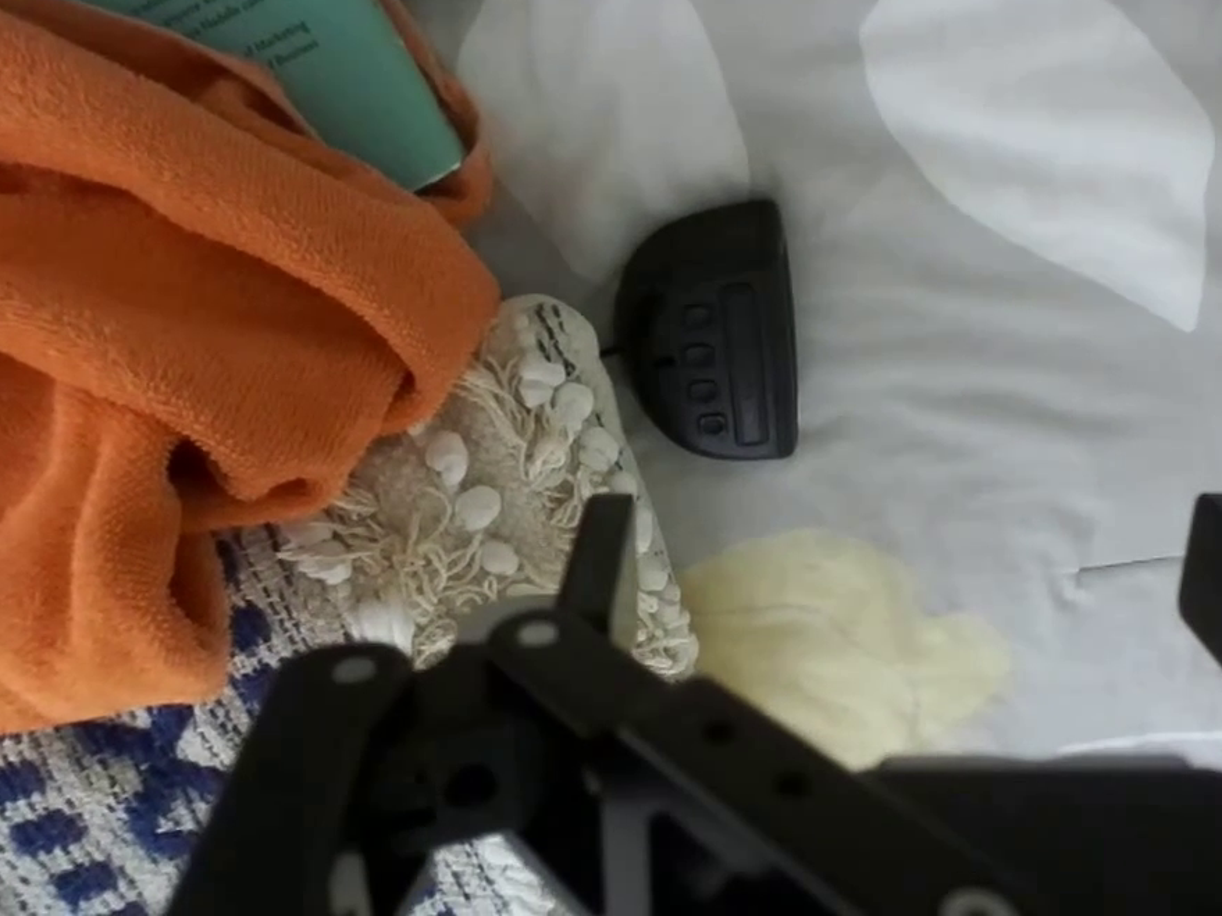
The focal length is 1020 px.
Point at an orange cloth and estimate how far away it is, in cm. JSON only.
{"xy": [143, 302], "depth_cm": 26.0}
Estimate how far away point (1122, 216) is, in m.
0.402
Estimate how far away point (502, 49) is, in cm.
33.0
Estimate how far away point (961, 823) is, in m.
0.089
